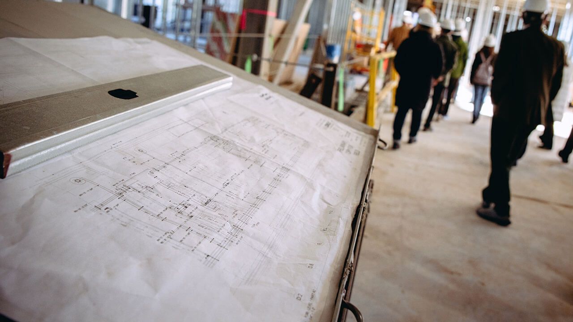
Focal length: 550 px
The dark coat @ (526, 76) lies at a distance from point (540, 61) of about 17cm.
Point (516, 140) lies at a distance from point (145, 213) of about 377cm.
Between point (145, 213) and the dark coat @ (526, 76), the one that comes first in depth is point (145, 213).
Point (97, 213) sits 240cm from the camera.
